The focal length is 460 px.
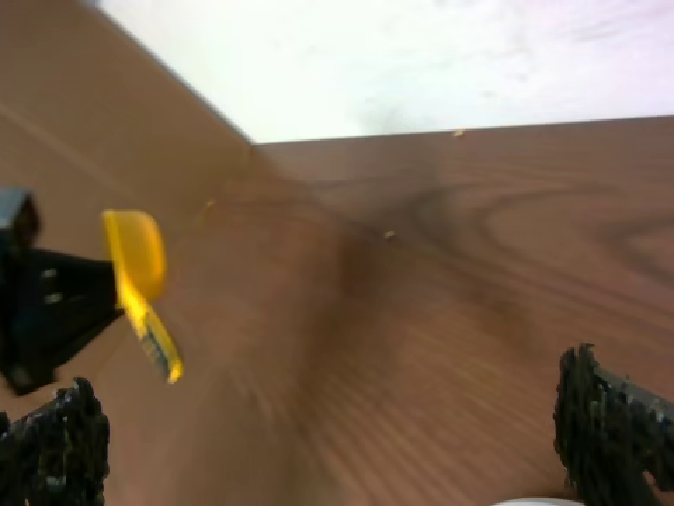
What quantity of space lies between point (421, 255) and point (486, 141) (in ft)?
0.430

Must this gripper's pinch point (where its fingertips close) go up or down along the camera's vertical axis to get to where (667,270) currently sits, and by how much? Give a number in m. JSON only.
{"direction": "up", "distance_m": 0.024}

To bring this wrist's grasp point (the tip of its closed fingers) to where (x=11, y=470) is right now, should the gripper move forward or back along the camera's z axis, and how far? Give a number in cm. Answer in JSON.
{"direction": "back", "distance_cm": 2.4}

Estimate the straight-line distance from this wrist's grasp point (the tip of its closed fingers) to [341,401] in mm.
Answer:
310

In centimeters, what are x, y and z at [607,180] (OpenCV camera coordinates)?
(19.4, -5.2, 33.5)

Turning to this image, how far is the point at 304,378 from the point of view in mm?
438

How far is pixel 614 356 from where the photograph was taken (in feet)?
0.887

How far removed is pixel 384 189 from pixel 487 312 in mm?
219

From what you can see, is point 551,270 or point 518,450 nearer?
point 518,450

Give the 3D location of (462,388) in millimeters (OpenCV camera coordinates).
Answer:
(88, 95, 323)

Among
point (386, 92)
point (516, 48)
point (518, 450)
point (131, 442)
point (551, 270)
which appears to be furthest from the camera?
point (131, 442)

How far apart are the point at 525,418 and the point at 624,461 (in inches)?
9.24

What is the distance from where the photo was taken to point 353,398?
38.5cm

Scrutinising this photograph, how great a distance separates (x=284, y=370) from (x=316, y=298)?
0.082 metres

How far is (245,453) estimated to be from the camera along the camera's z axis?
0.436 metres

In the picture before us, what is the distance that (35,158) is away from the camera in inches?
27.96

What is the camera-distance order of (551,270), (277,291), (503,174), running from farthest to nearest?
(277,291) > (503,174) > (551,270)

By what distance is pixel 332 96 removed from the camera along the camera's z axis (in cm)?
56.9

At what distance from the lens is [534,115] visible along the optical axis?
0.407 metres

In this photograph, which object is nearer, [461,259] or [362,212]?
[461,259]

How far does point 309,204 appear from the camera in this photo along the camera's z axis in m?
0.616

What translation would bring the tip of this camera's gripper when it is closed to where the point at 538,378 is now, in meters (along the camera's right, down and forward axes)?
(0.131, 0.045, 0.197)

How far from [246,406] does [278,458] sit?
85 mm

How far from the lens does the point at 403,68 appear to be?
444 millimetres

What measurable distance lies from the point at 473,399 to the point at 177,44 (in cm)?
65.1

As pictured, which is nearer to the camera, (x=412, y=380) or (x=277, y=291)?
(x=412, y=380)

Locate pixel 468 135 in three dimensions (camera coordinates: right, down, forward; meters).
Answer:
(0.133, -0.119, 0.469)
